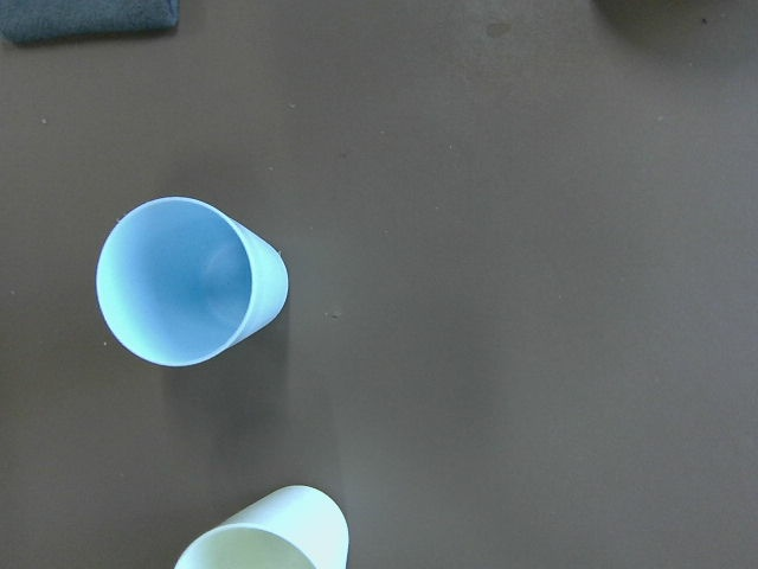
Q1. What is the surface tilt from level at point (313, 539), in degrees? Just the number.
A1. 83

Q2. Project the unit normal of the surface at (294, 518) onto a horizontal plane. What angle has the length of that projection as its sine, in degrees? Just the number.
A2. 83

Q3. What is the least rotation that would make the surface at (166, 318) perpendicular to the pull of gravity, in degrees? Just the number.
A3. 85

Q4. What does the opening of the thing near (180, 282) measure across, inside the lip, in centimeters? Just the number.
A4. 7.2

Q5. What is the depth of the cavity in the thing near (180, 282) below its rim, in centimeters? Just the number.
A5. 8.1

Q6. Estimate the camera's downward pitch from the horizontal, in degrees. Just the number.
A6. 82

